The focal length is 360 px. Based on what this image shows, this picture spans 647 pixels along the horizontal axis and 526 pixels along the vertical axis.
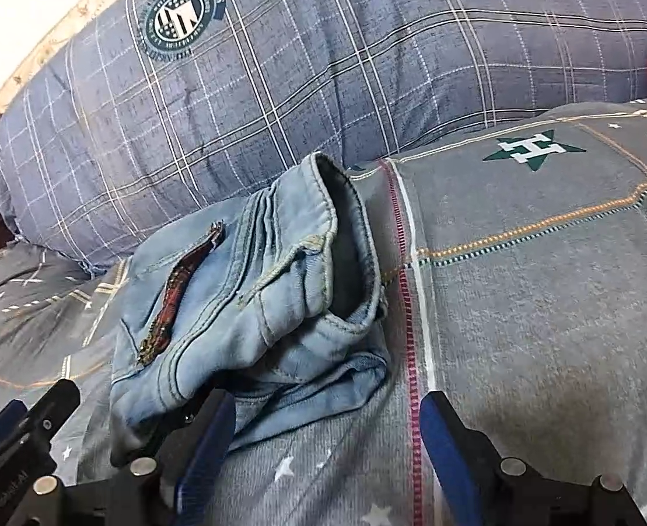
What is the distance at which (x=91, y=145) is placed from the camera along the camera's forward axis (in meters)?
0.501

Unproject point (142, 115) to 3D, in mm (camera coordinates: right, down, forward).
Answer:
(-284, -241, 485)

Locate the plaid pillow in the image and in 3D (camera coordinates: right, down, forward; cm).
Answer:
(347,63), at (3.4, -28.3, 45.1)

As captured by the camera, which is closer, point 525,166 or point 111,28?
point 525,166

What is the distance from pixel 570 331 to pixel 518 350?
0.037 metres

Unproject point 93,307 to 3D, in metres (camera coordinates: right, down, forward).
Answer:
(-0.369, 0.063, 0.488)

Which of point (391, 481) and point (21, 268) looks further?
point (21, 268)

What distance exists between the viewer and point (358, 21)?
428mm

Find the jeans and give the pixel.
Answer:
(259,310)

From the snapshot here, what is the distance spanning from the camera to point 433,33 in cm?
42.3

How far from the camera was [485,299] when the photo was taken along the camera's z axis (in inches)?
8.71

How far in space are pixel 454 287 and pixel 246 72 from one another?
0.422 metres

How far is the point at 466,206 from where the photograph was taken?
0.302 m

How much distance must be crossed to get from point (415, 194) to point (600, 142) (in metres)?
0.253

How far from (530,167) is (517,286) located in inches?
7.01

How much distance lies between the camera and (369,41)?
1.433 feet

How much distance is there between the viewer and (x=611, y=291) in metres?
0.179

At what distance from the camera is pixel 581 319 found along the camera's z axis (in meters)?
0.178

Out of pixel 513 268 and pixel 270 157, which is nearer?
pixel 513 268
